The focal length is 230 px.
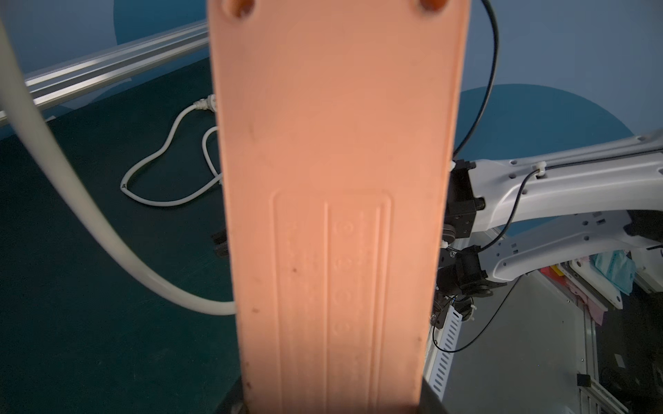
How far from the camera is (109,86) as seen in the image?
1.409ft

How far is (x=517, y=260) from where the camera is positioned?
0.379 metres

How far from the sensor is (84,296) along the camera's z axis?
0.318 m

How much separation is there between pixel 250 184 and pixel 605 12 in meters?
0.642

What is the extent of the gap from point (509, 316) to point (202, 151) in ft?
2.644

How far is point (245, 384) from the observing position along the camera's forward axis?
0.205ft

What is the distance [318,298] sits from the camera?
0.178ft

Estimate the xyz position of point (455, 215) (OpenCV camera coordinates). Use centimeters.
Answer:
(13.7, -0.2, 25.0)

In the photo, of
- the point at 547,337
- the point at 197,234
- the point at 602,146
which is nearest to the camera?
the point at 602,146

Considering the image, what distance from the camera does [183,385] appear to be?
325 millimetres

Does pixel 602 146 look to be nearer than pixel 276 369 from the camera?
No

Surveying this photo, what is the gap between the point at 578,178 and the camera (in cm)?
23.3

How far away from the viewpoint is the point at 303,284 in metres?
0.053

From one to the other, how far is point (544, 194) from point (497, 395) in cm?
48.3

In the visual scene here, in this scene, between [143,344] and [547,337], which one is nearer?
[143,344]

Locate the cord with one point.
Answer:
(201, 304)

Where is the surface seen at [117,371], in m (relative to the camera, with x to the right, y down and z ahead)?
(-0.279, 0.190, 0.305)

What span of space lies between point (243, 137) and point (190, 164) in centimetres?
46.4
